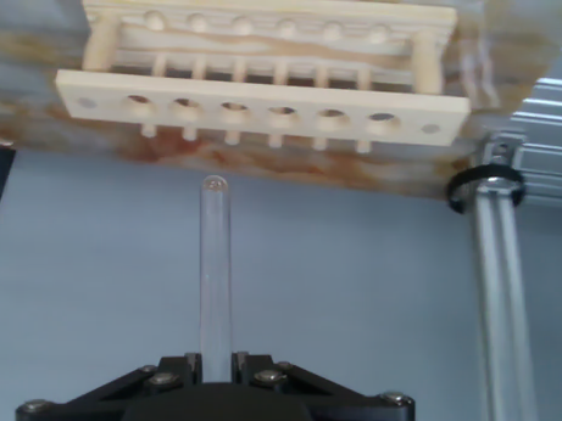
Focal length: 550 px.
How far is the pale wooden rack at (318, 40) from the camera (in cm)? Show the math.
Physical size ≈ 22.0 cm
Opposite edges: (83, 64), (443, 81)
Size in pixels = √((443 − 83)² + (81 − 64)²) = 360 px
Depth = focal length × physical size / size in pixels = 550 × 22.0 / 360 = 33.6 cm
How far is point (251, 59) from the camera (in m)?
0.390
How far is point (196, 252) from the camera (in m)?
0.699
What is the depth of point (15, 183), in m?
0.725
